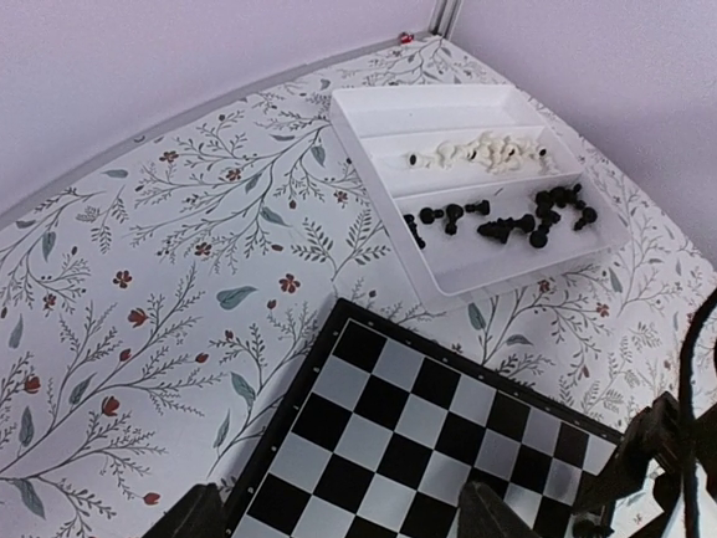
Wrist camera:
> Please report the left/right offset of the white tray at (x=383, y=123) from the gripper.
right by 0.048 meters
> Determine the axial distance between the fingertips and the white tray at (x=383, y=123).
around 0.435 meters
